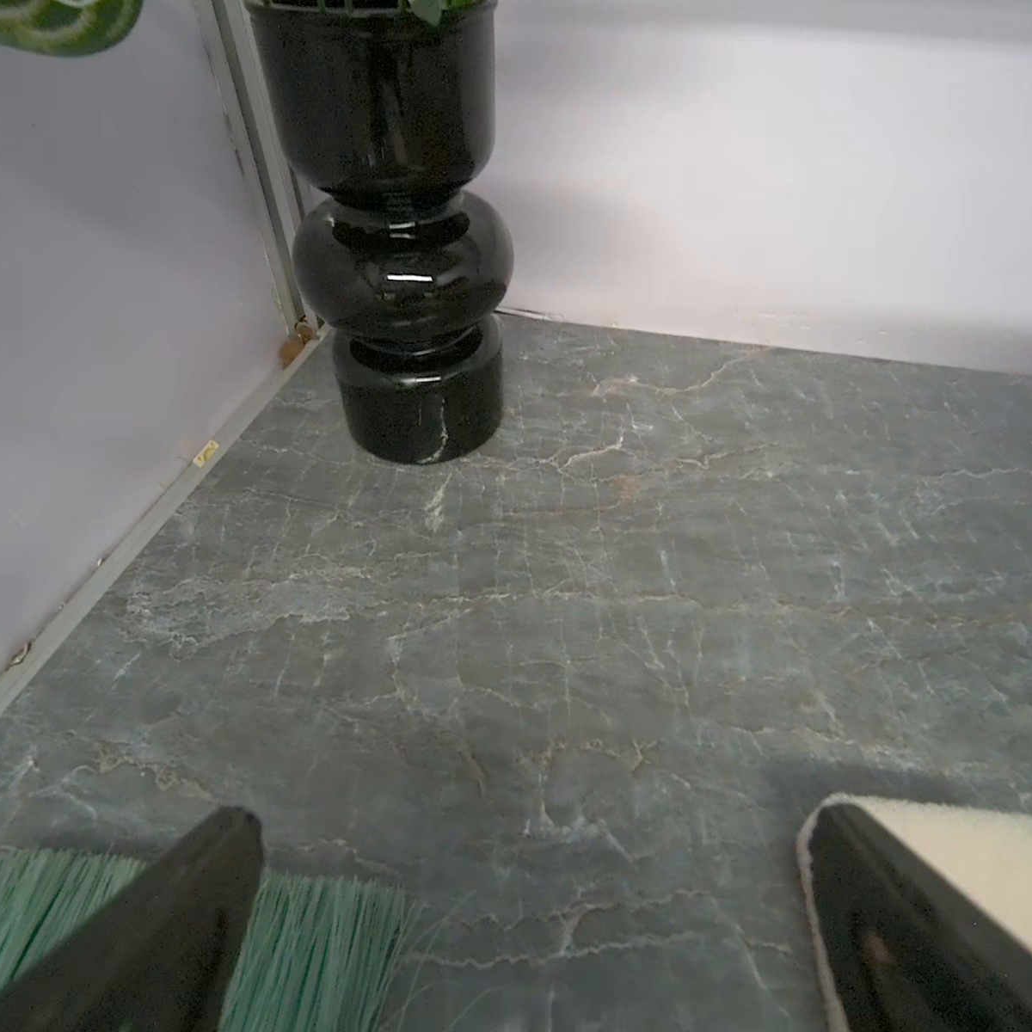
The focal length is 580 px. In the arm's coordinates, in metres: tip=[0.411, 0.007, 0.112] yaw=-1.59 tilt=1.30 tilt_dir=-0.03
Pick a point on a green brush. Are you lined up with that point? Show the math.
Green brush: at (325, 926)
Where the gripper would land if lowered vertically: (516, 982)
Error right in the image ~ -0.056 m
Error up in the image ~ 0.012 m
Image right, in the arm's axes = (cos(yaw), sin(yaw)) = (cos(-1.59), sin(-1.59)) = (-0.019, -1.000)
Image up, in the arm's axes = (-sin(yaw), cos(yaw)) = (1.000, -0.019)
Move = error right * image right + error up * image up = -0.056 * (-0.019, -1.000) + 0.012 * (1.000, -0.019) = (0.013, 0.056) m
Target = tip + move = (0.411, 0.007) + (0.013, 0.056) = (0.424, 0.063) m
Distance to move = sqrt(0.013**2 + 0.056**2) = 0.057 m
Lined up (within 0.02 m)? 0.057 >= 0.02, so no
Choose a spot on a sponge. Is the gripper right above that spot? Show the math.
Sponge: at (961, 930)
Where the gripper would land if lowered vertically: (516, 982)
Error right in the image ~ 0.049 m
Error up in the image ~ -0.019 m (measured in the arm's xy plane; from this camera angle, the point appears above the landing spot)
Image right, in the arm's axes = (cos(yaw), sin(yaw)) = (cos(-1.59), sin(-1.59)) = (-0.019, -1.000)
Image up, in the arm's axes = (-sin(yaw), cos(yaw)) = (1.000, -0.019)
Move = error right * image right + error up * image up = 0.049 * (-0.019, -1.000) + (-0.019) * (1.000, -0.019) = (-0.020, -0.049) m
Target = tip + move = (0.411, 0.007) + (-0.020, -0.049) = (0.391, -0.042) m
Distance to move = sqrt((-0.020)**2 + (-0.049)**2) = 0.053 m
Lined up (within 0.02 m)? 0.053 >= 0.02, so no
